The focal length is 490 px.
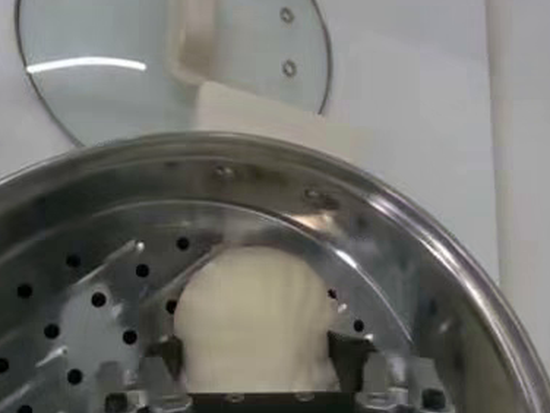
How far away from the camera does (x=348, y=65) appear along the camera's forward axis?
48.2 cm

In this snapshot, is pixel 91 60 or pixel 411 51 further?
pixel 411 51

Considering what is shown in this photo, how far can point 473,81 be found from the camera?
1.717 feet

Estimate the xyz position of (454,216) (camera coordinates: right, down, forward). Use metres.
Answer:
(0.168, 0.010, 0.470)

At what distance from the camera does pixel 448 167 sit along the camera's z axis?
0.485m

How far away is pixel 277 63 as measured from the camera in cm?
45.5

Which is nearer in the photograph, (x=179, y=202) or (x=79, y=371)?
(x=79, y=371)

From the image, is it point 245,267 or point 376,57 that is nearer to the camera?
point 245,267

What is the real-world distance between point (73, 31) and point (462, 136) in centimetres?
37.6

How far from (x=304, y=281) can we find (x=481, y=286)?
3.04 inches

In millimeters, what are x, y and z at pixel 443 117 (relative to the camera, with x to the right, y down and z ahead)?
(166, -87, 499)

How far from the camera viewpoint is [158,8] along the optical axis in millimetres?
437

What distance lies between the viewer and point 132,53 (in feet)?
1.366

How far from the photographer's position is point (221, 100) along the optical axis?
8.39 inches

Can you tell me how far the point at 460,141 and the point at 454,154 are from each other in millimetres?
17

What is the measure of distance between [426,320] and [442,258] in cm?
4.5

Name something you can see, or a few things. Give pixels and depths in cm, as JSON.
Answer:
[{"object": "smooth round bun", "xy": [252, 321], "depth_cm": 21.9}]

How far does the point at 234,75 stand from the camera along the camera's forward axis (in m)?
0.437
